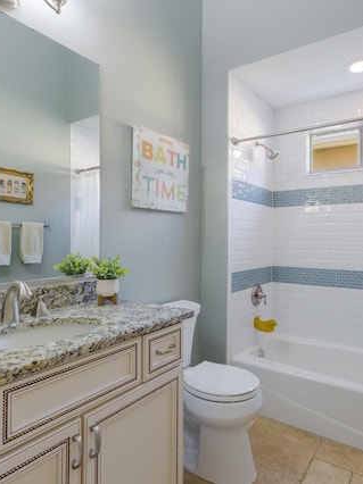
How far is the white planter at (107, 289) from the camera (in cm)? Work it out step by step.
Edges: (96, 287), (119, 287)
Real size ≈ 10.9 cm
Size in the image = 119 − 96 = 23 px
Focal length ≈ 320 px
Distance from the camera = focal length × real size / size in the image = 320 × 10.9 / 23 = 151.7 cm
